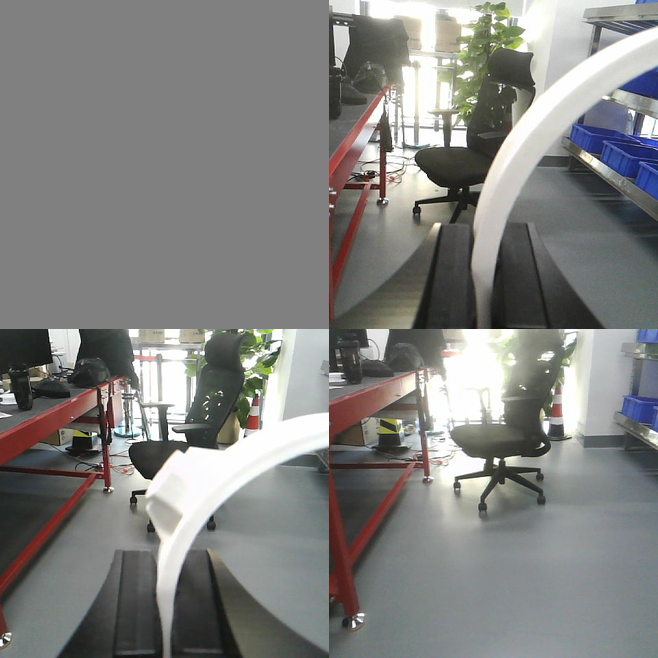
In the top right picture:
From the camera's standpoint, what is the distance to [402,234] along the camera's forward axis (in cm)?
199.9

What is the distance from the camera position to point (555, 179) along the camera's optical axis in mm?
3009

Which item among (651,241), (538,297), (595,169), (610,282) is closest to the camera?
(538,297)

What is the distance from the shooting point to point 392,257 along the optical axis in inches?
71.01

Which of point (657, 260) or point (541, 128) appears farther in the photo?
point (657, 260)

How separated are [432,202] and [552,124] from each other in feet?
7.146

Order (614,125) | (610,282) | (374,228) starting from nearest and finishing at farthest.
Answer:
(610,282) < (374,228) < (614,125)

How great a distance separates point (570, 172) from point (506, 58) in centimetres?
146.8

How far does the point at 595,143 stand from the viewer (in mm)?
2664

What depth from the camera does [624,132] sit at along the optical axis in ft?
10.742

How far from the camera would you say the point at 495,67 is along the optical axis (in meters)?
2.183

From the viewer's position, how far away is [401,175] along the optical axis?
273.5 centimetres

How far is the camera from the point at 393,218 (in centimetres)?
214.7

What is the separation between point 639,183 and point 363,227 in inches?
67.01

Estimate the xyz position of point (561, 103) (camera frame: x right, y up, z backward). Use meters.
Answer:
(0.016, 0.015, -0.081)

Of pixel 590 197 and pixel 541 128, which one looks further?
pixel 590 197

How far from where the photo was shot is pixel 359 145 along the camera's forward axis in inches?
49.79

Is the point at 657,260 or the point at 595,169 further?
the point at 595,169

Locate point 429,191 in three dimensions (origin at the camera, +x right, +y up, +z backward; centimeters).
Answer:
(-48.5, -20.5, -254.0)

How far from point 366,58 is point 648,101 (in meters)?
1.821

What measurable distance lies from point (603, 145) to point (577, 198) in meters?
0.465

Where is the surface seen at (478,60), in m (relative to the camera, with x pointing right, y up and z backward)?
(-0.136, 0.962, -3.080)

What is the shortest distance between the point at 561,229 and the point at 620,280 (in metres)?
0.491
